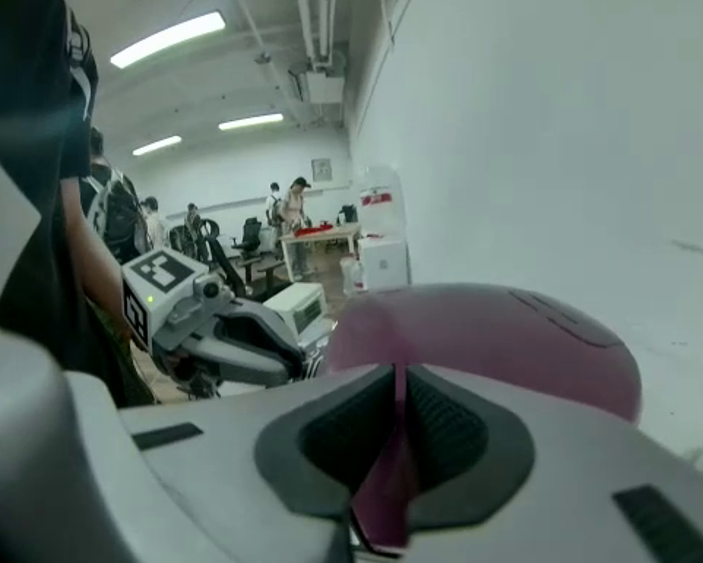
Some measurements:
* **the spot at pixel x=278, y=303 or the spot at pixel x=208, y=189 nearer camera:** spot at pixel x=278, y=303
* **range the spot at pixel x=278, y=303 to the spot at pixel x=316, y=269 (m):** 2.55
* **the spot at pixel x=316, y=269 range from camera (m):** 4.03
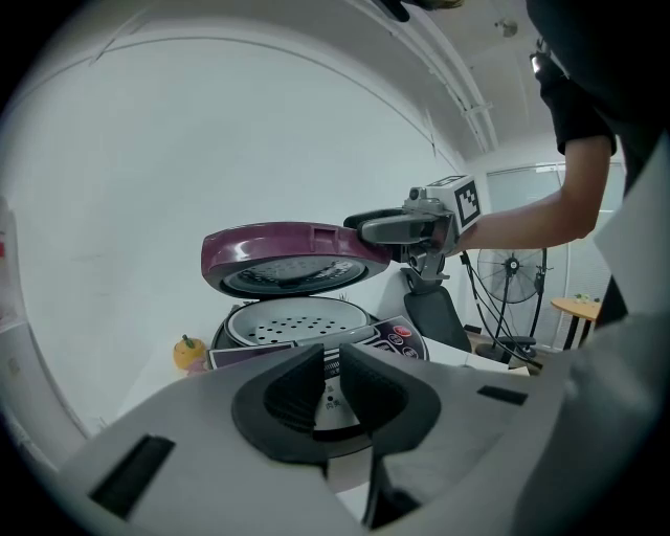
* **the pale perforated tray at x=295, y=322 or the spot at pixel x=308, y=200 nearer camera:** pale perforated tray at x=295, y=322
* **range the pale perforated tray at x=295, y=322 to the spot at pixel x=308, y=200 (m):** 0.44
* **the spot at pixel x=249, y=135 range from camera (m):** 0.42
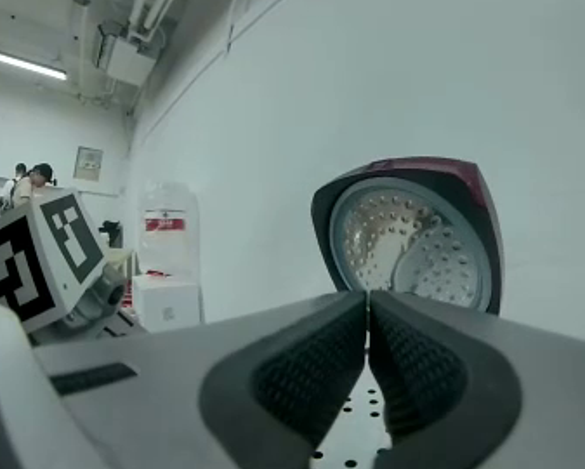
* **the spot at pixel x=368, y=214 or the spot at pixel x=320, y=115 nearer camera:** spot at pixel x=368, y=214
* **range the spot at pixel x=141, y=40 to the spot at pixel x=184, y=238 (m):** 2.49
* **the spot at pixel x=184, y=238 range from camera (m):** 1.38
